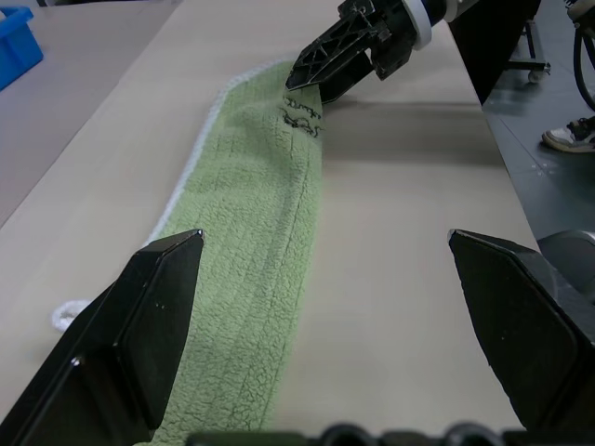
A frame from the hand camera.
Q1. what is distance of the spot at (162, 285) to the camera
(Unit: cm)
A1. The spot at (162, 285) sits about 7.2 cm away.

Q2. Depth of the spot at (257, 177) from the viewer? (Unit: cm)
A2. Close to 27.7 cm.

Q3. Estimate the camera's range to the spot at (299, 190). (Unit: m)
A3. That's 0.265 m.

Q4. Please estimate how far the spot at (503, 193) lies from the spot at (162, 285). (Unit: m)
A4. 0.255 m

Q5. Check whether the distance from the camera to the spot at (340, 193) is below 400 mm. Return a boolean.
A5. True

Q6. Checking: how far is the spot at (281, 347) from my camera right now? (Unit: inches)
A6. About 7.6 in from the camera.

